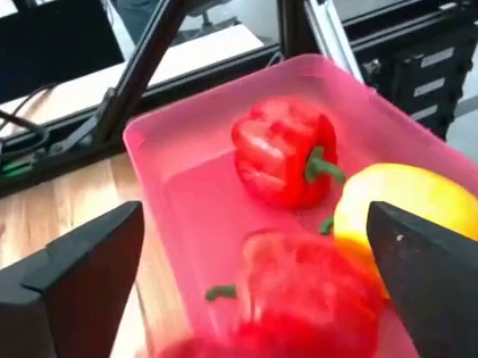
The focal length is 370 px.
Question: Horizontally in the camera view, the space between the red pepper located at x=298, y=291 and the yellow pepper located at x=418, y=191 lies on which side of the yellow pepper located at x=418, y=191, right or left?
A. left
B. right
Answer: A. left

Question: If a reach ended at the yellow pepper located at x=418, y=191 instead of the red pepper located at x=298, y=291, which way must the arm go to fix it, left or right?
A. left
B. right
Answer: A. left

